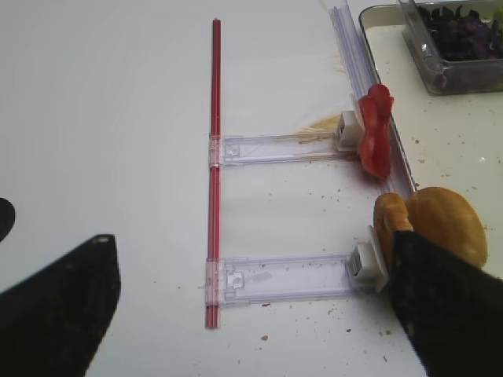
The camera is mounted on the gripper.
- Would moving the gripper 24 cm in its pointing direction leave it still before the tan bun at (x=442, y=216)? (Y/N)
- N
- How far is it from the fingertips to the red strip at (x=214, y=216)? Reply in plain English.
- About 24.8 cm from the red strip at (x=214, y=216).
- What side-to-side motion aligns the claw with the tan bun at (x=442, y=216)? Reply in plain English.
- Probably 13.1 cm right.
